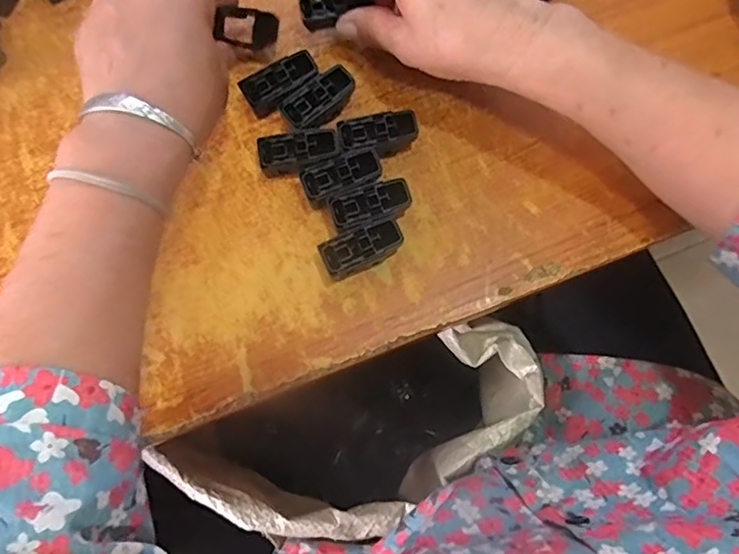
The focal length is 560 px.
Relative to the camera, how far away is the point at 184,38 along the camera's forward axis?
293 millimetres

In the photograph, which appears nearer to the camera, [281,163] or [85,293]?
[85,293]

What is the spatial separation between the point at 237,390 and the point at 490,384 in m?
0.248

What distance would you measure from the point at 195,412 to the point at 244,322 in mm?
59

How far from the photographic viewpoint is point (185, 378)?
33.7 centimetres

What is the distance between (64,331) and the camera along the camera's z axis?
0.769 feet

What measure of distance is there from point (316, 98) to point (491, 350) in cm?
23.3

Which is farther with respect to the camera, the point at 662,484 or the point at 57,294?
the point at 662,484

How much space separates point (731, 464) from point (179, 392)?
29.5 centimetres

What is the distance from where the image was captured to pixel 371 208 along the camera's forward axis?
340 millimetres

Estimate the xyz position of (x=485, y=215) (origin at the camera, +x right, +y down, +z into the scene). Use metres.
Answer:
(0.074, -0.039, 0.359)

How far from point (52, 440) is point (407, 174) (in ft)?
0.806

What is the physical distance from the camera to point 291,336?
342mm

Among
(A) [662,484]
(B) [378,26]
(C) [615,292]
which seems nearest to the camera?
(A) [662,484]

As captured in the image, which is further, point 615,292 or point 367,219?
point 615,292

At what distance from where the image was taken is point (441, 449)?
434 mm

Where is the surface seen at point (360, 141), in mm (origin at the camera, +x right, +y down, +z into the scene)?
(-5, -84, 351)

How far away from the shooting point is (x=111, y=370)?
244 mm

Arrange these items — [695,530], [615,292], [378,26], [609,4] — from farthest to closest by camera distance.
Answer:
[615,292] > [609,4] > [378,26] > [695,530]

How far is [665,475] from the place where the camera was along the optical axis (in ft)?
0.978

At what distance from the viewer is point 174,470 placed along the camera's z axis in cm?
40.8

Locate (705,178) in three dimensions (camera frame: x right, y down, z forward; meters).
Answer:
(0.175, -0.051, 0.293)

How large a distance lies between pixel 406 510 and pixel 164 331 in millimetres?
202
